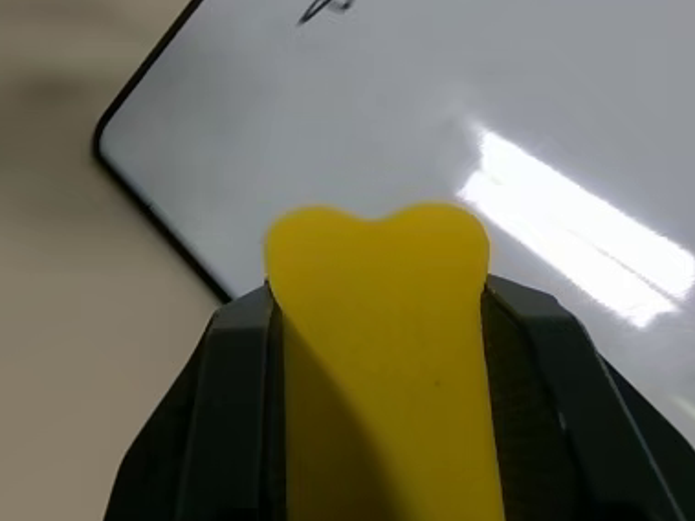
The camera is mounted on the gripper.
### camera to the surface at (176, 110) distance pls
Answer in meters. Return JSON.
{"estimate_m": 0.229}

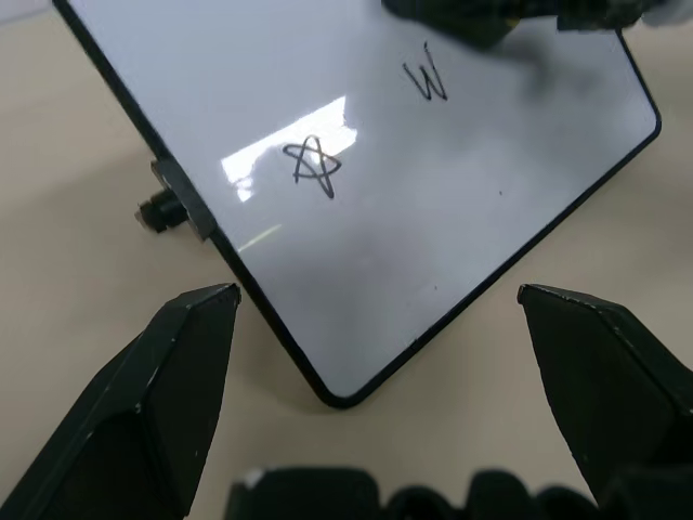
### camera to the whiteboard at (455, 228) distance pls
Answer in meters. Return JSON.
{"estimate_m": 0.203}

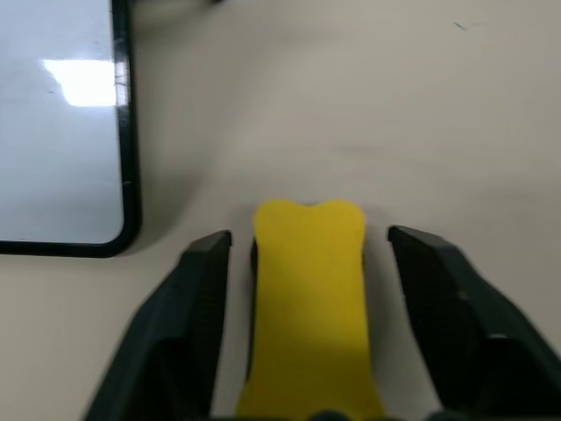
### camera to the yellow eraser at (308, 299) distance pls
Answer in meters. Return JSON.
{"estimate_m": 0.088}

